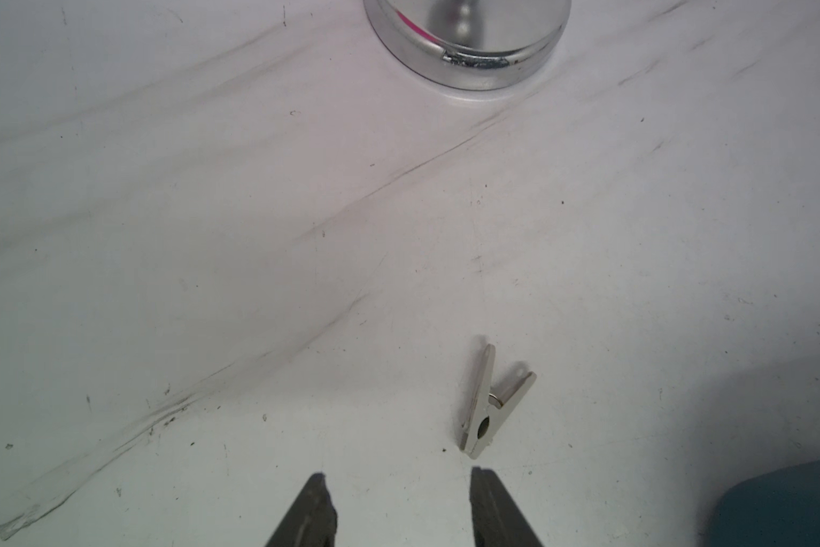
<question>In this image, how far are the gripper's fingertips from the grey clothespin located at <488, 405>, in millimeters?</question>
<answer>My estimate: 114 millimeters.</answer>
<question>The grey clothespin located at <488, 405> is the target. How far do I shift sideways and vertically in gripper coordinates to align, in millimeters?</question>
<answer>The gripper should go 53 millimeters to the right and 57 millimeters down.</answer>
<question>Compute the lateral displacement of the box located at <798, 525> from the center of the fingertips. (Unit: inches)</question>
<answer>Looks like 7.2 inches to the right.</answer>
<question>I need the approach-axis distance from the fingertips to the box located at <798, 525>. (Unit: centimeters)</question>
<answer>About 3.4 centimeters along the axis.</answer>
